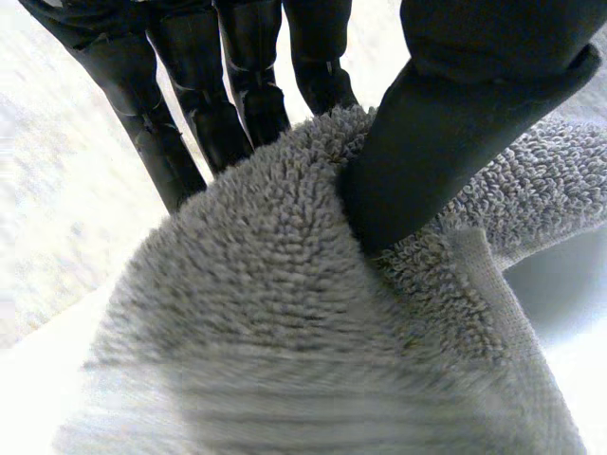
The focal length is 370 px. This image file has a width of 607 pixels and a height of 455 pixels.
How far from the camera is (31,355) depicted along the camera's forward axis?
47.2 centimetres

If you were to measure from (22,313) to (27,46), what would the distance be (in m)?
0.385

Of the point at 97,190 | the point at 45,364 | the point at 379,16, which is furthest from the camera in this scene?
the point at 379,16

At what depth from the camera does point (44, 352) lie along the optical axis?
0.456 m

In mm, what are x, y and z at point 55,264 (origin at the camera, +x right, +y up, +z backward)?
(-380, -52, -563)

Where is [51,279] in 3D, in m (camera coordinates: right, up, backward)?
(-0.385, -0.074, -0.563)

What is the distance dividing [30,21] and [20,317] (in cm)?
42.7

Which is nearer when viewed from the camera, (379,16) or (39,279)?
(39,279)

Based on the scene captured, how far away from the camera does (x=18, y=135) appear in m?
0.526

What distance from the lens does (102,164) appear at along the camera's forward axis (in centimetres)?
58.2

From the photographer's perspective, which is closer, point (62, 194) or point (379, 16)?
point (62, 194)

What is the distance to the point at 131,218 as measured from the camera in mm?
610

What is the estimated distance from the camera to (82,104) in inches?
22.09

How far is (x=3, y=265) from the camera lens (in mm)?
532

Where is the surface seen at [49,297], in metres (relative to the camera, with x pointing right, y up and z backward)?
(-0.389, -0.102, -0.563)

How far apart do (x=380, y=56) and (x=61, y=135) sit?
653 millimetres

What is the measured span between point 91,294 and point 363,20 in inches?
29.78

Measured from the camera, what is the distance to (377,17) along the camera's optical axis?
81.6 centimetres

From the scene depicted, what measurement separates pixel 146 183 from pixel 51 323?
25.9cm

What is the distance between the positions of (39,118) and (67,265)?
0.221 m

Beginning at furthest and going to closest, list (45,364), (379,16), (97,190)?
1. (379,16)
2. (97,190)
3. (45,364)

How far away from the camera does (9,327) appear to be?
1.779 ft
